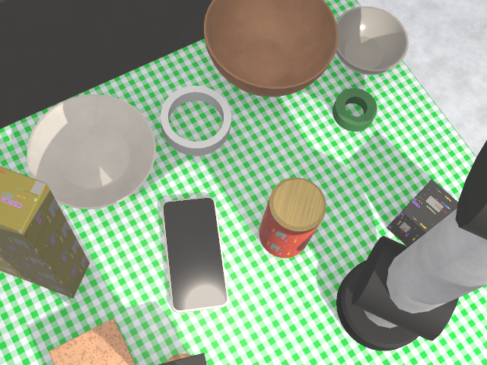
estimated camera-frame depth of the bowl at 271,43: 94.9 cm
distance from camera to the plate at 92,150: 86.1 cm
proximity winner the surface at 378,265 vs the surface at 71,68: the surface at 378,265
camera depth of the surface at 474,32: 203.3 cm
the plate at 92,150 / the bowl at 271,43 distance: 30.8 cm
